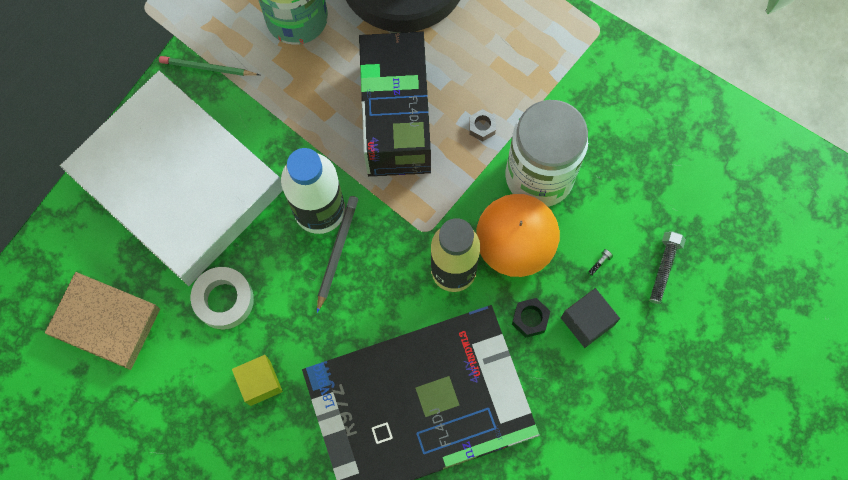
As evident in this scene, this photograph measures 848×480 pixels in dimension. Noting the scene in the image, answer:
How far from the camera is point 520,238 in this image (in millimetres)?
1009

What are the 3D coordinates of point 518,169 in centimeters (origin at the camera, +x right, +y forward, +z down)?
(8.7, 101.7, -6.5)

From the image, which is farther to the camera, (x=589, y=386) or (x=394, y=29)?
(x=394, y=29)

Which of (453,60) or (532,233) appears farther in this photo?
(453,60)

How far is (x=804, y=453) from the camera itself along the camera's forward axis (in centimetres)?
102.7

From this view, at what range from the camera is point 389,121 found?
3.411 ft

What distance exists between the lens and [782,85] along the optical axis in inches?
75.14

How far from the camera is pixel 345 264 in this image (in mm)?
1078

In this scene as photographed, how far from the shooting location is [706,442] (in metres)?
1.030

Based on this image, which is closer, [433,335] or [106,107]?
[433,335]

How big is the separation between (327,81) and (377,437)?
0.365 m

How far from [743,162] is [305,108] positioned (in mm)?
442

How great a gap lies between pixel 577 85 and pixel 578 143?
0.165m

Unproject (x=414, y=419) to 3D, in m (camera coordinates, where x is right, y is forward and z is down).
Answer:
(-0.009, 1.023, 0.166)

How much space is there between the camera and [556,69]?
3.703 feet

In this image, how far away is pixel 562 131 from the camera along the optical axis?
981mm

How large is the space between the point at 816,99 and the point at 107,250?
130.5 centimetres

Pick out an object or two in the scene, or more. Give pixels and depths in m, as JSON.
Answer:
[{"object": "box", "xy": [103, 320], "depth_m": 1.043}]
